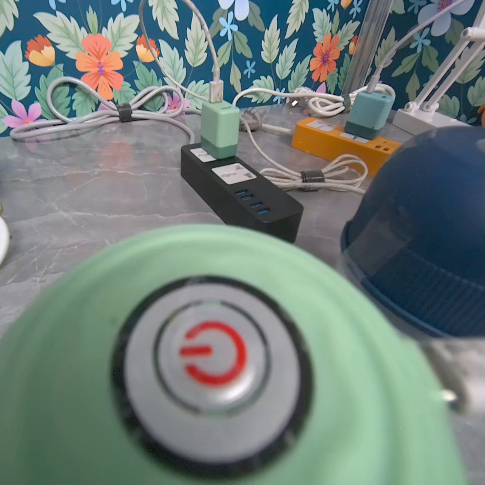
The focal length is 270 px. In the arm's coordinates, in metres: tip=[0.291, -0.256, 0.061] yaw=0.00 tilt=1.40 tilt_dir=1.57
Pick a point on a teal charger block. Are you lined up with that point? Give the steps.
Teal charger block: at (219, 113)
Spot straight below the gripper: (204, 454)
Offset right in the image ≈ 0.011 m
Offset up in the image ≈ 0.243 m
Image right, in the arm's axes = (cos(yaw), sin(yaw)) = (cos(0.00), sin(0.00)) = (1.000, 0.000)
Image up, in the arm's axes = (-sin(yaw), cos(yaw)) = (0.000, 1.000)
Move = offset right * image right + offset up * image up = 0.011 * (1.000, 0.000) + 0.243 * (0.000, 1.000) = (0.011, 0.243) m
Target = tip + move = (0.291, -0.256) + (0.011, 0.243) = (0.302, -0.013) m
Distance to move = sqrt(0.011^2 + 0.243^2) = 0.243 m
Lined up (within 0.02 m)? 0.243 >= 0.02, so no
